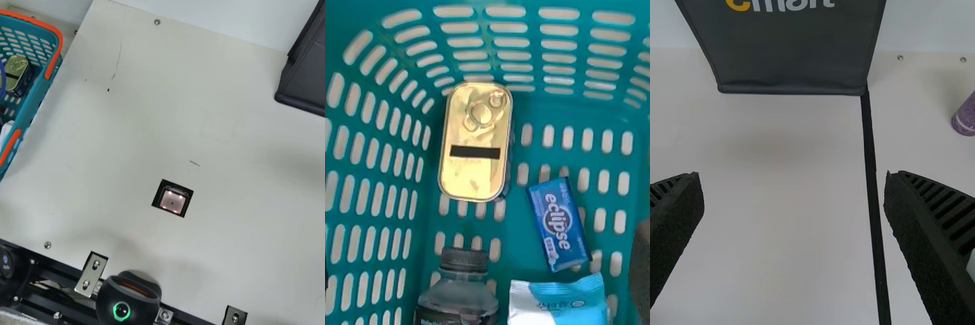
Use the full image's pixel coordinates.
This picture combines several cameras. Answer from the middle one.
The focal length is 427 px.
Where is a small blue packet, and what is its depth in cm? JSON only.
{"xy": [560, 222], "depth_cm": 36.3}
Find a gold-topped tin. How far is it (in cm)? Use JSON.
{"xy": [476, 143], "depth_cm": 35.3}
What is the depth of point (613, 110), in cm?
38.2
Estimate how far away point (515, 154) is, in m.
0.398
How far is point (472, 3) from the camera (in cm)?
26.5
